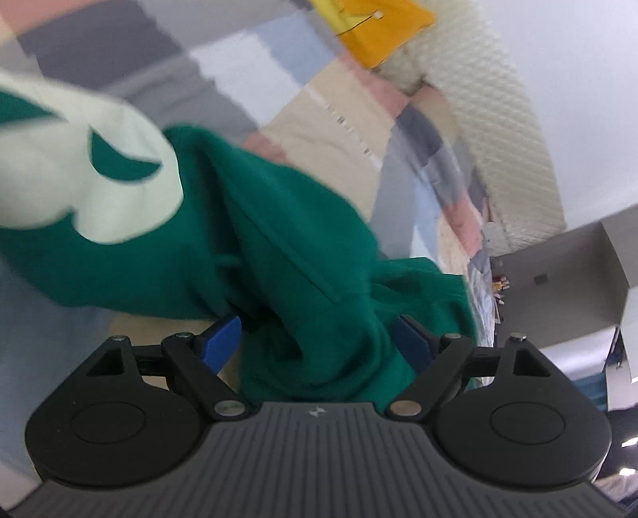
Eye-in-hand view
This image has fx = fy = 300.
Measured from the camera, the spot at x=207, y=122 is 32.6 cm away.
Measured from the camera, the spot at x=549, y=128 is 96.0 cm away.
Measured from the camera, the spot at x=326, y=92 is 57.5 cm away.
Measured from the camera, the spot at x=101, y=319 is 17.3 cm away.
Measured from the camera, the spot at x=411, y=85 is 97.1 cm away.
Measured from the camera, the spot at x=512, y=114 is 93.3 cm away.
